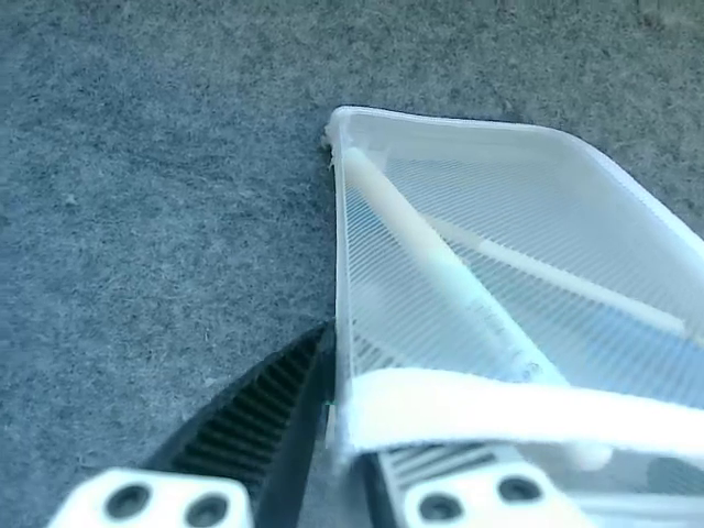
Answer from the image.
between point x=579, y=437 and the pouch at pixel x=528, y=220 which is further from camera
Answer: The pouch at pixel x=528, y=220.
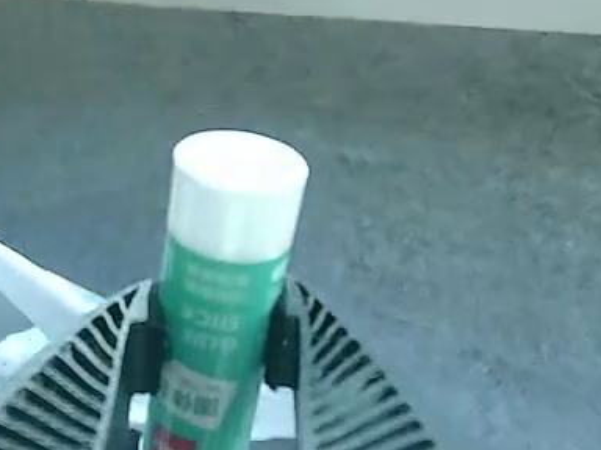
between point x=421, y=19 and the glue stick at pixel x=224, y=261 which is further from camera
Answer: Point x=421, y=19.
